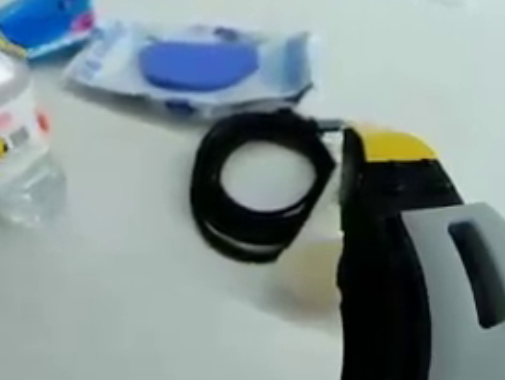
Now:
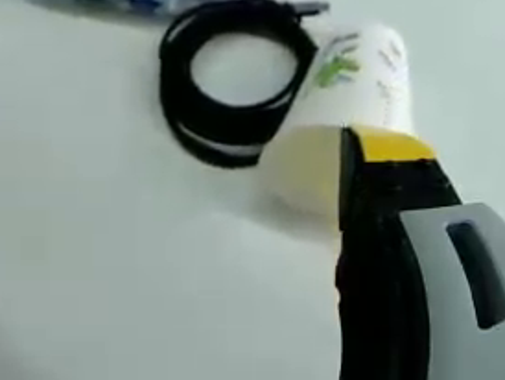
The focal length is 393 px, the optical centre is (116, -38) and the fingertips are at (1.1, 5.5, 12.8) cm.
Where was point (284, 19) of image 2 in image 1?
[308, 133]
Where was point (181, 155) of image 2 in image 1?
[207, 252]
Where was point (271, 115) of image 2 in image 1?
[291, 221]
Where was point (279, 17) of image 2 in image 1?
[304, 131]
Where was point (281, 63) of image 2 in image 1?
[302, 174]
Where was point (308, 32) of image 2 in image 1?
[329, 147]
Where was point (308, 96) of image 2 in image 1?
[326, 211]
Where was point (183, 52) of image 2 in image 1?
[214, 156]
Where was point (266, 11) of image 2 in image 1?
[292, 125]
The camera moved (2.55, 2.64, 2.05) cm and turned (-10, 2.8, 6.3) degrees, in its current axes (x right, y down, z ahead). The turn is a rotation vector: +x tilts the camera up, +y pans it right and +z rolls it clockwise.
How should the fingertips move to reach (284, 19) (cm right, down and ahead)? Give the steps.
Match in image 1: (308, 133)
Lens distortion: too large to triangulate
Depth ≈ 23.5 cm
Right of the camera ≈ 10.8 cm
Down from the camera ≈ 3.6 cm
From the fingertips = (right, down, depth) − fingertips = (10.8, 3.6, 23.5) − (1.1, 5.5, 12.8) = (9.7, -1.9, 10.7) cm
Between the fingers? no
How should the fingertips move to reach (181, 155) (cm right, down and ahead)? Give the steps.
Match in image 1: (207, 252)
Lens distortion: too large to triangulate
Depth ≈ 18.9 cm
Right of the camera ≈ 3.4 cm
Down from the camera ≈ 10.3 cm
From the fingertips = (right, down, depth) − fingertips = (3.4, 10.3, 18.9) − (1.1, 5.5, 12.8) = (2.3, 4.8, 6.1) cm
Between the fingers? no
